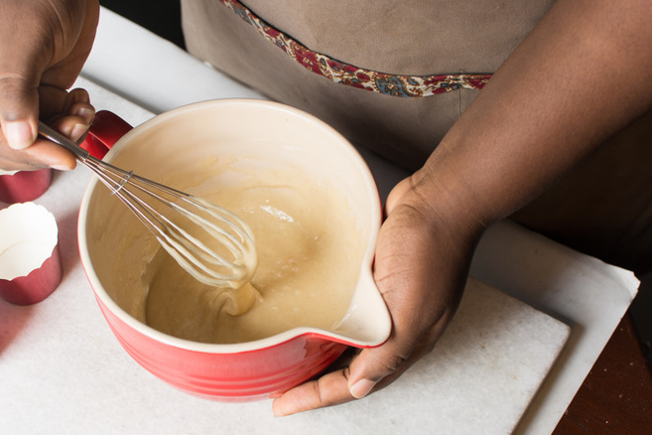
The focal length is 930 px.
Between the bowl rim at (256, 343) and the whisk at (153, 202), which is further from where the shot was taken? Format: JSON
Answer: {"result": "whisk"}
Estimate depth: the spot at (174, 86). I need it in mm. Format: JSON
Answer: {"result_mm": 737}
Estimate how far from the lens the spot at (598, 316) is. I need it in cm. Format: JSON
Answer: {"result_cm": 63.0}
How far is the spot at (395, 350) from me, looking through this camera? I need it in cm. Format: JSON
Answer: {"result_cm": 53.5}
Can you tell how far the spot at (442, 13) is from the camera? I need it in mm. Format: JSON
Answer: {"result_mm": 605}
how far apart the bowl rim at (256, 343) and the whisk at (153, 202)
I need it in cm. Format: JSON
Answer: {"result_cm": 16.2}
